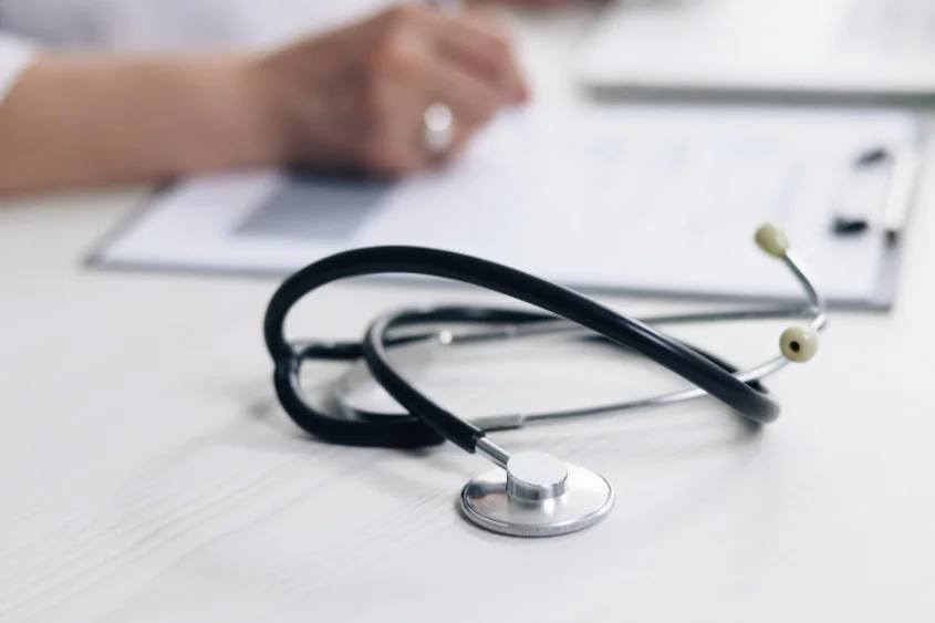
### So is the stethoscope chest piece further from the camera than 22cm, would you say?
Yes.

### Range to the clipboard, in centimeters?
68.3cm from the camera.

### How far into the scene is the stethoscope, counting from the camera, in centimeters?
Looks like 47.4cm.

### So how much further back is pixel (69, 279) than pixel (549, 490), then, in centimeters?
Depth difference is 16.2cm.

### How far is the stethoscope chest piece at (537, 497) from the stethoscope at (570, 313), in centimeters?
My estimate is 5.5cm.

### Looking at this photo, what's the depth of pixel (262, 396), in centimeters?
It's roughly 55.7cm from the lens.

